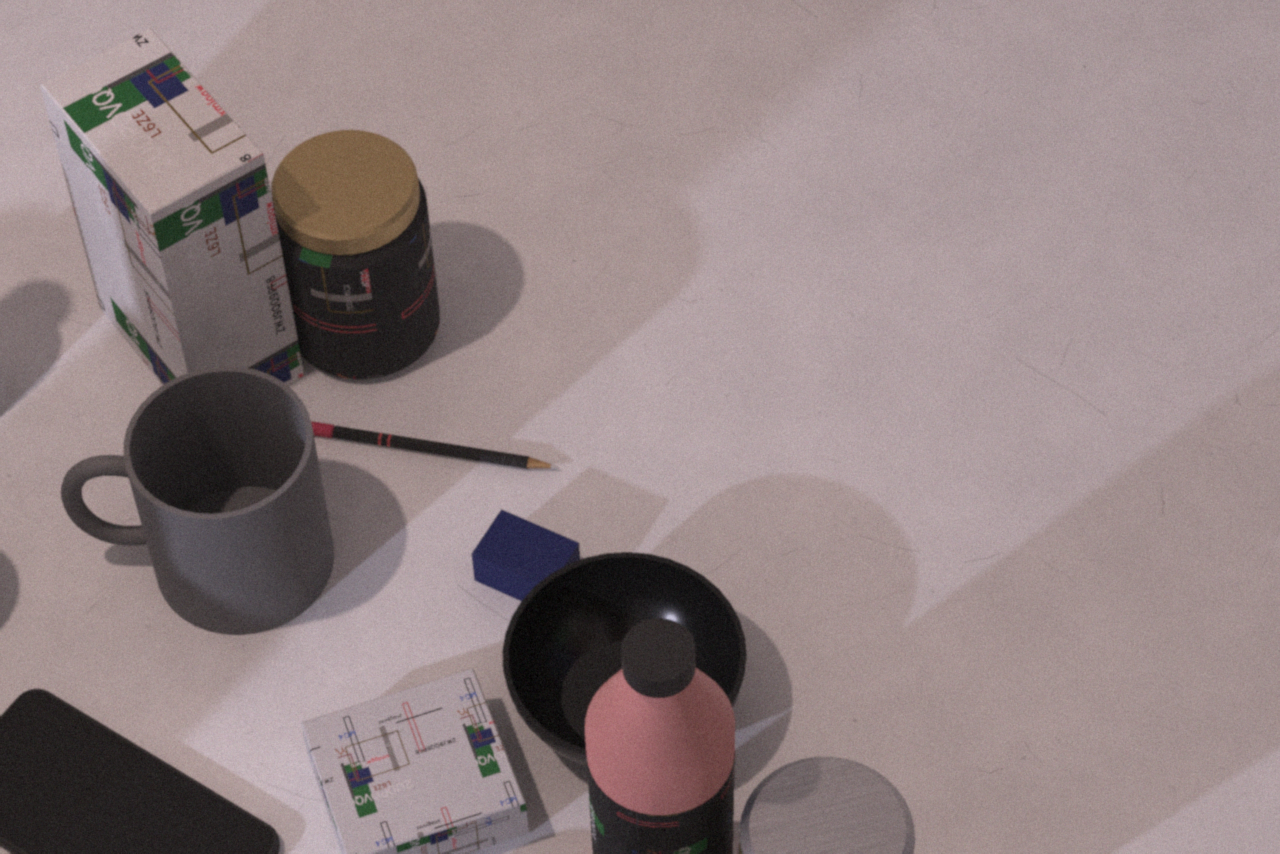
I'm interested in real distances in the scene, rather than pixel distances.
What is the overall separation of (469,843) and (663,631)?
0.210 m

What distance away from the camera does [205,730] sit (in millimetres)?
1368

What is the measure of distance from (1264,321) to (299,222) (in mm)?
505

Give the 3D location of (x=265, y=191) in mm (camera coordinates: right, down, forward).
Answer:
(-179, -113, 1373)

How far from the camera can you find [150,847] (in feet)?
4.336

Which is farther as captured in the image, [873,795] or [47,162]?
[47,162]

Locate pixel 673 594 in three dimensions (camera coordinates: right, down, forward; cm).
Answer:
(1.6, 8.0, 138.0)

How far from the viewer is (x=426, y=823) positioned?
130.2 cm

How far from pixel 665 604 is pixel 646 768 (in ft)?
0.684

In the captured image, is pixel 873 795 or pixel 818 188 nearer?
pixel 873 795

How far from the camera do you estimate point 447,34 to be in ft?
5.371

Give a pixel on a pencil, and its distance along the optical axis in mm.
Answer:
(428, 446), 1457 mm

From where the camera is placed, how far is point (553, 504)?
4.731ft

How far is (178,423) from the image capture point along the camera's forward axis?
1.388 m

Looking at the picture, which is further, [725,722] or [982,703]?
[982,703]

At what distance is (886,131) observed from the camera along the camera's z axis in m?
1.587

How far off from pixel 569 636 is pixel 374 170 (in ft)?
0.824

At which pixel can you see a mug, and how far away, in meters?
(221, 468), 1.431 meters

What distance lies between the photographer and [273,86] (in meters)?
1.615
